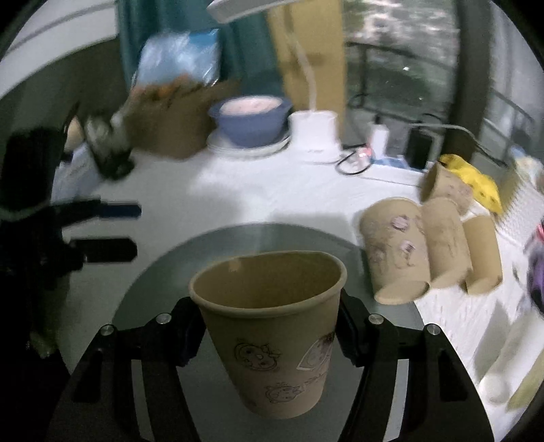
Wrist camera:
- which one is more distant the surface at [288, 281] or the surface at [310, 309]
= surface at [288, 281]
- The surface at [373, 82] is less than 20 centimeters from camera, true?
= No.
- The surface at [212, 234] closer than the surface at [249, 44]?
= Yes.
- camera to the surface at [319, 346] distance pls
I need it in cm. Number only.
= 7.3
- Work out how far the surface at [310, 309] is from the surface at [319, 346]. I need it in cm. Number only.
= 2.4
